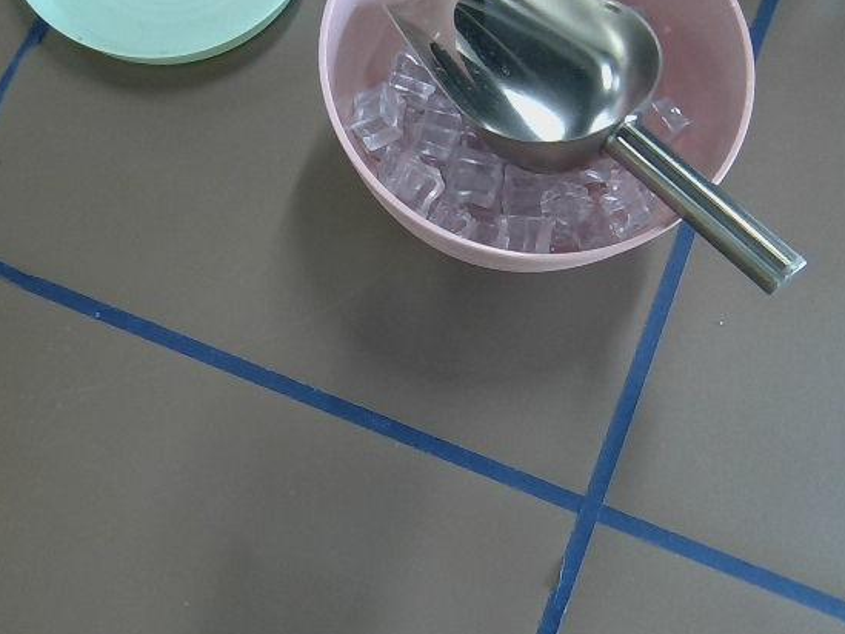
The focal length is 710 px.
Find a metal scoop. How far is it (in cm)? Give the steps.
Pixel: (551, 73)
Edge pixels: (580, 163), (649, 27)
Span in pixels = sqrt((649 - 580)^2 + (163 - 27)^2) = 153 px
Real span ≈ 7.1 cm
Distance from the camera = focal length * real span / span in pixels = 710 * 7.1 / 153 = 32.9 cm
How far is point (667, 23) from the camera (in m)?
0.374
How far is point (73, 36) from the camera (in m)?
0.410
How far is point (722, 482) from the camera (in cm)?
38.3
